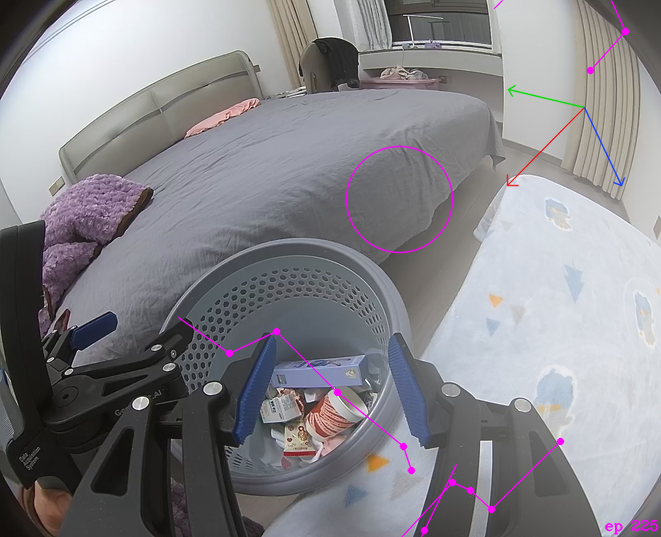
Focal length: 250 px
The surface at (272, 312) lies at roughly 36.0cm from the camera.
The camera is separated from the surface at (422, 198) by 60.8cm.
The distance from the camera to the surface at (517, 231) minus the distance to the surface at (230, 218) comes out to -11.1cm.
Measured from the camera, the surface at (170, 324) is 25.0cm away.
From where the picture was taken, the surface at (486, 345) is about 18.0cm away.
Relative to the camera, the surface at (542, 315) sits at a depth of 18.0cm.
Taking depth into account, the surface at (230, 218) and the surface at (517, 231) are 41.1cm apart.
